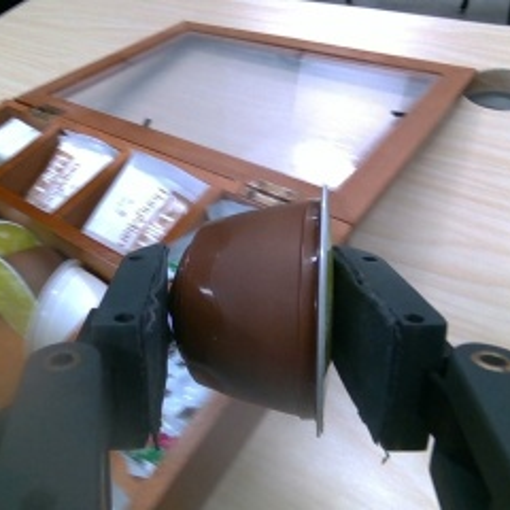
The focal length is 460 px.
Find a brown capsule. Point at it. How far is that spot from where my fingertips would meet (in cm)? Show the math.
Where the fingertips would meet: at (244, 281), depth: about 11.2 cm
Brown capsule: at (236, 296), depth: about 8.9 cm
Forward = object depth - fingertip depth = 8.9 - 11.2 = -2.3 cm
Right of the fingertips: about -0.3 cm
Down from the fingertips: about 0.2 cm
Straight-line distance = sqrt(forward^2 + right^2 + down^2) = sqrt((-2.3)^2 + (-0.3)^2 + 0.2^2) = 2.3 cm
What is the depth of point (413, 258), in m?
0.241
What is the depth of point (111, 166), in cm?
25.2
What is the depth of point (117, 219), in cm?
23.8
